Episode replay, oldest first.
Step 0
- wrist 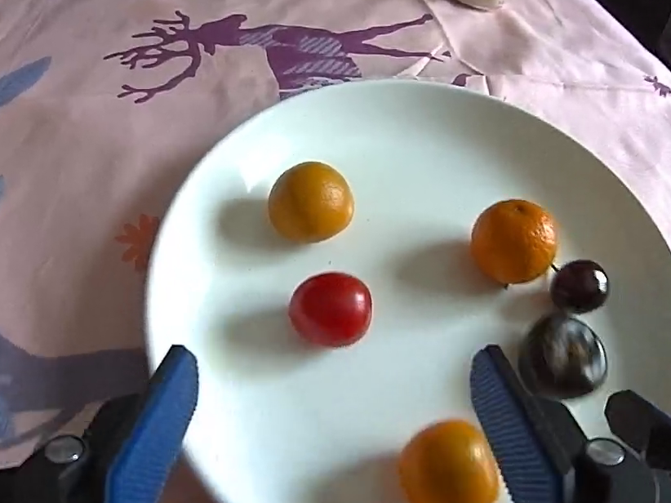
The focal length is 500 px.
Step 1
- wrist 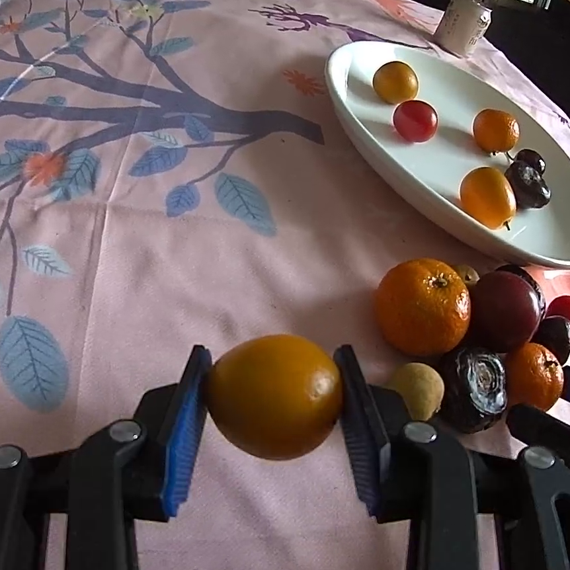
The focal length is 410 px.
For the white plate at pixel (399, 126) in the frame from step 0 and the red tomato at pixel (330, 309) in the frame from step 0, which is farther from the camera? The white plate
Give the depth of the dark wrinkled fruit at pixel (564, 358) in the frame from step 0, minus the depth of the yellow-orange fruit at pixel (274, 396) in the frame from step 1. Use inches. 3.8 inches
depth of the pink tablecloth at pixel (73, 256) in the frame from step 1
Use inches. Approx. 6.5 inches
